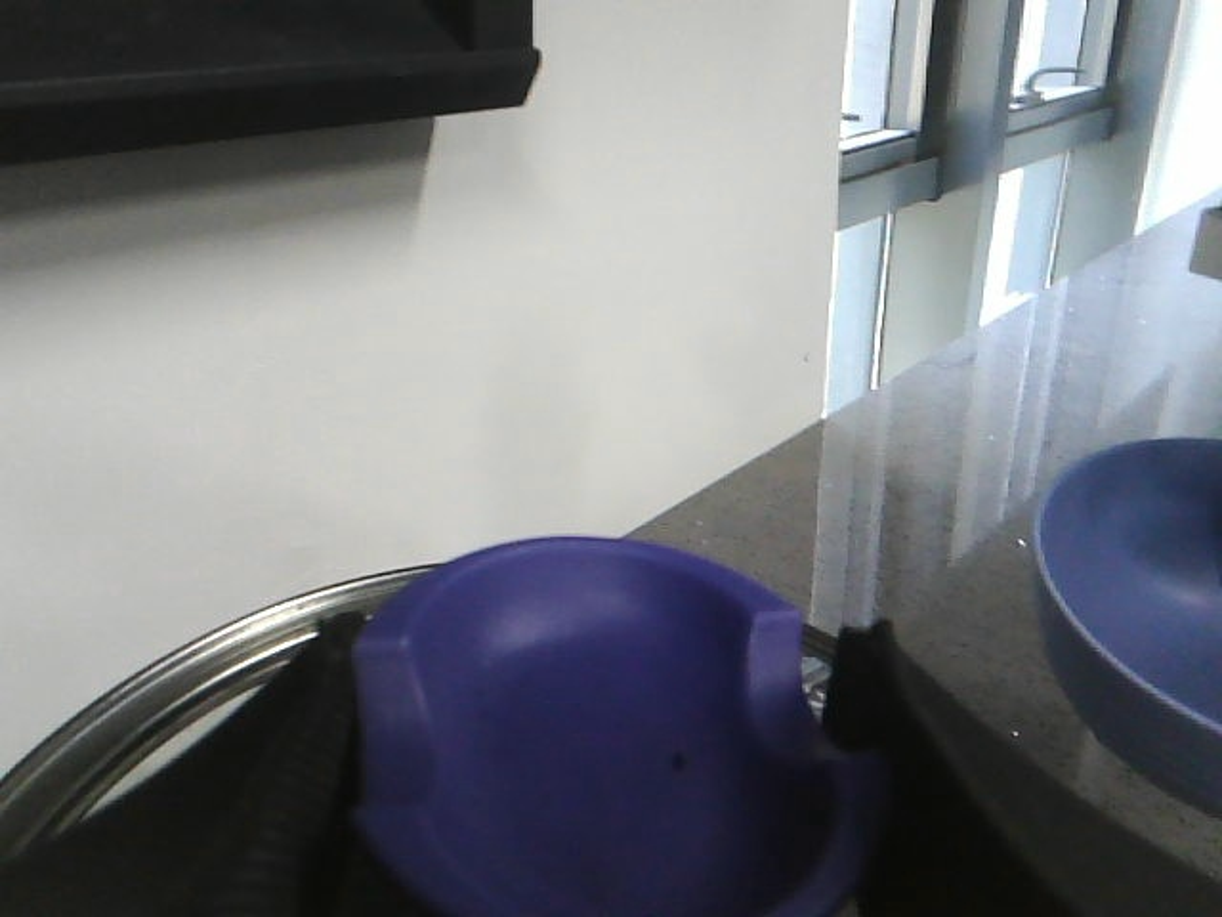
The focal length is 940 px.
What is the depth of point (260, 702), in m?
0.087
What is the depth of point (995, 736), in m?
0.090
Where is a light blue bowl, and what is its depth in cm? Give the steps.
Position in the image: (1131, 520)
Edge pixels: (1128, 444), (1128, 761)
Apparent span = 761 - 444 = 317 px
True span: about 11.0 cm
Depth = focal length * true span / apparent span = 940 * 11.0 / 317 = 32.6 cm
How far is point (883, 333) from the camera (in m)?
1.680
